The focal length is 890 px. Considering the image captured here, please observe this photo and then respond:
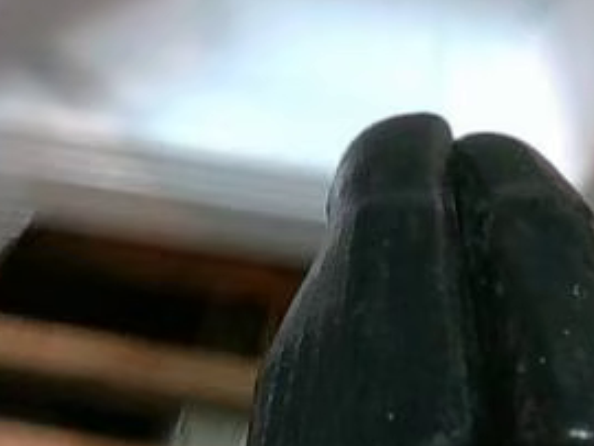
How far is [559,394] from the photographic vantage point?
0.196 ft

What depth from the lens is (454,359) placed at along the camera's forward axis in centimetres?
6.3

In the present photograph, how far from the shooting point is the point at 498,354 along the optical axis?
64 millimetres

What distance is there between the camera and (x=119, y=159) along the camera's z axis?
24.8cm

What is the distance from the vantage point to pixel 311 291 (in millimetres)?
72

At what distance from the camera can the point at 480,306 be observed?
0.222 ft

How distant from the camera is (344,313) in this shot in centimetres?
6.6
